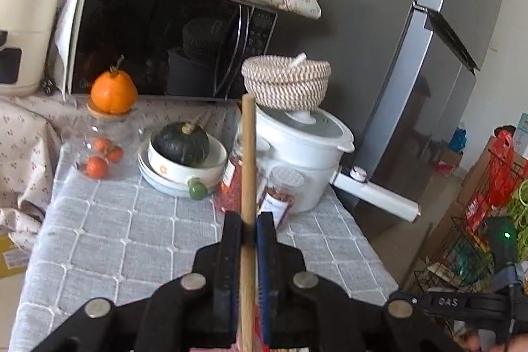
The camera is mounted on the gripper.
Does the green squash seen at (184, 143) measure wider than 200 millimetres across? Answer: no
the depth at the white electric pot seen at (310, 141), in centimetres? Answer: Along the camera's viewing axis, the white electric pot seen at (310, 141) is 52.9 centimetres out.
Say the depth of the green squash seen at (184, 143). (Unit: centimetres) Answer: The distance between the lens and the green squash seen at (184, 143) is 55.1 centimetres.
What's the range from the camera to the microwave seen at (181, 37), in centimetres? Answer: Looking through the camera, the microwave seen at (181, 37) is about 60.4 centimetres away.
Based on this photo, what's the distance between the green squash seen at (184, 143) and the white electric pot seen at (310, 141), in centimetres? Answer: The 3D distance between the green squash seen at (184, 143) and the white electric pot seen at (310, 141) comes to 22.3 centimetres.
